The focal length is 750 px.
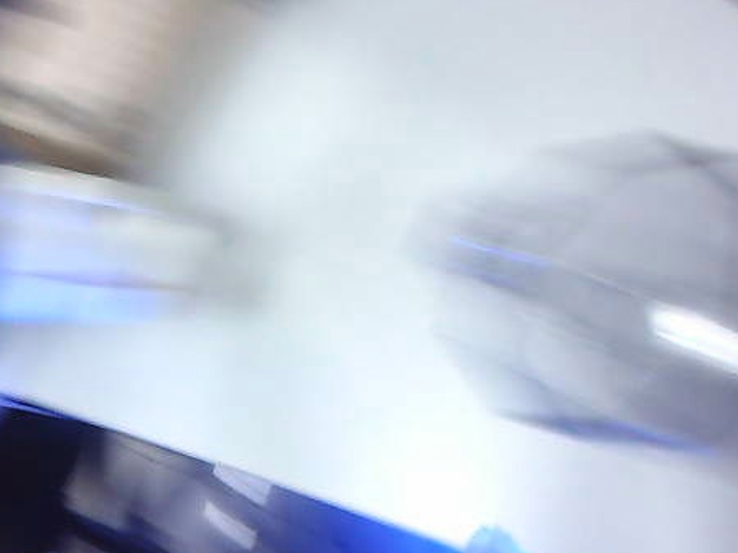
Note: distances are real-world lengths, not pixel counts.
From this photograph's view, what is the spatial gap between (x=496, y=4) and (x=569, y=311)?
173 millimetres

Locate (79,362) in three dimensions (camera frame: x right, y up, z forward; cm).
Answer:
(-20.4, -6.1, 52.2)

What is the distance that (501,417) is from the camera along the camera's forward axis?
0.991 feet

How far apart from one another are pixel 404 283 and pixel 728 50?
0.163 m

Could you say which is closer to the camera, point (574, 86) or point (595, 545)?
point (595, 545)

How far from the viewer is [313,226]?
1.352 ft

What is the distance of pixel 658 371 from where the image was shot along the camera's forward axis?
0.885 ft

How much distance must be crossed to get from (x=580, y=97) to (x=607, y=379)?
0.411 ft

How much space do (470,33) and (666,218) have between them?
15.4cm

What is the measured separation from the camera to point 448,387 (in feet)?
1.057

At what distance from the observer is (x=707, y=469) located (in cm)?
25.0

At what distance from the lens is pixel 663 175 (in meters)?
0.293

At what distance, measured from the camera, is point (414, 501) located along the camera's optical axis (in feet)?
1.036

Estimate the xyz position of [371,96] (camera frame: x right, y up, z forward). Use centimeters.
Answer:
(0.1, 10.1, 41.8)

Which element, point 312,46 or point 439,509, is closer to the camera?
point 439,509

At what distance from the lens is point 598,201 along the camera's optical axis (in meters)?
0.307

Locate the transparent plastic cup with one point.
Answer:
(643, 290)

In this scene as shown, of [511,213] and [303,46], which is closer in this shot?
[511,213]
